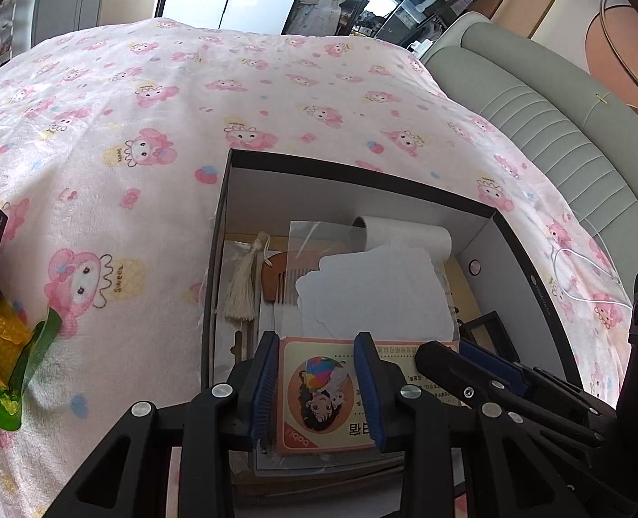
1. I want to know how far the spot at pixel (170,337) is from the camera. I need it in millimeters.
177 mm, roughly.
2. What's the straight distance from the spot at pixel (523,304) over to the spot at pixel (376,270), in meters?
They're about 0.210 m apart.
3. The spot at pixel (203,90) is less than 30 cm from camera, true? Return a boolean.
false
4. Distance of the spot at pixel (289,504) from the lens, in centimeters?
The depth is 12.9 cm.
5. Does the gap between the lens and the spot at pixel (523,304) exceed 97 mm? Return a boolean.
true
